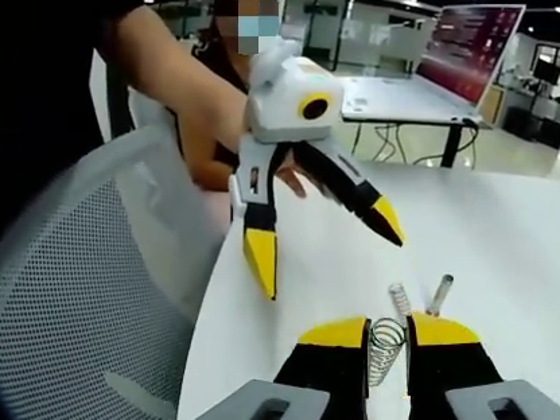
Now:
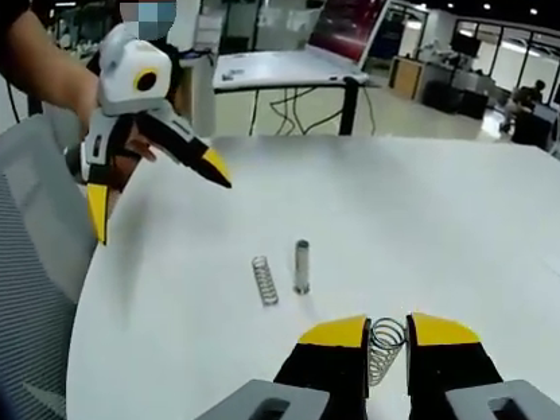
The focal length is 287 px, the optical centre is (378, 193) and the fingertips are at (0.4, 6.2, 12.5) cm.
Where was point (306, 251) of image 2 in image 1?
[449, 283]
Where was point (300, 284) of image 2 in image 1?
[432, 309]
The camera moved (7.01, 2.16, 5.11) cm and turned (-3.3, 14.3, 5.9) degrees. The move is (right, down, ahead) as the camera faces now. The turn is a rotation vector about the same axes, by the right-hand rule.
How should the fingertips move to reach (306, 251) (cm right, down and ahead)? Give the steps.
In image 1: (449, 283)
Lens distortion: too large to triangulate
Depth ≈ 22.7 cm
Right of the camera ≈ -5.9 cm
Down from the camera ≈ 4.7 cm
From the fingertips = (right, down, depth) - fingertips = (-5.9, 4.7, 22.7) - (0.4, 6.2, 12.5) = (-6.3, -1.5, 10.2) cm
Would the fingertips close on that exact spot? no
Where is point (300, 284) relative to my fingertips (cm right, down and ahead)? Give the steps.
In image 1: (432, 309)
Lens distortion: too large to triangulate
Depth ≈ 24.7 cm
Right of the camera ≈ -7.1 cm
Down from the camera ≈ 8.4 cm
From the fingertips = (right, down, depth) - fingertips = (-7.1, 8.4, 24.7) - (0.4, 6.2, 12.5) = (-7.5, 2.2, 12.2) cm
Would the fingertips close on that exact spot? no
